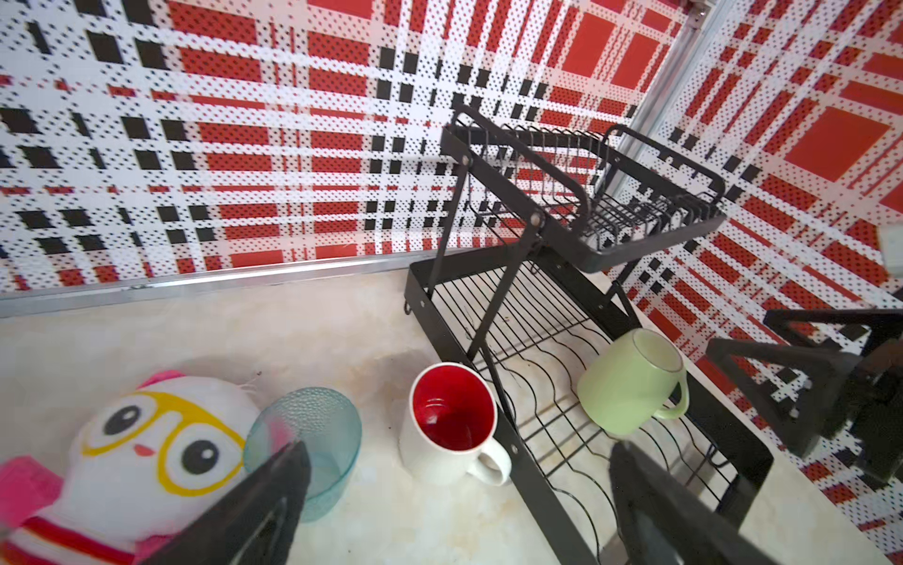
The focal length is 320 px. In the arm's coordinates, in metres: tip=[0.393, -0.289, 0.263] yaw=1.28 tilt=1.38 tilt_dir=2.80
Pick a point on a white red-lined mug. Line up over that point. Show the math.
White red-lined mug: at (452, 426)
Spot straight below the gripper: below the image
Gap right in the image ≈ 0.055 m
Gap up in the image ≈ 0.138 m
Image right, in the arm's axes = (cos(yaw), sin(yaw)) = (cos(1.28), sin(1.28)) = (0.287, 0.958)
Image up, in the arm's axes = (-sin(yaw), cos(yaw)) = (-0.958, 0.287)
Move = gap right × image right + gap up × image up = 0.055 × (0.287, 0.958) + 0.138 × (-0.958, 0.287) = (-0.116, 0.092) m
Target = tip + move = (0.393, -0.289) + (-0.116, 0.092) = (0.277, -0.197) m
Distance to move = √((-0.116)² + 0.092²) = 0.148 m
Already lined up (within 0.02 m)? 0.148 ≥ 0.02, so no
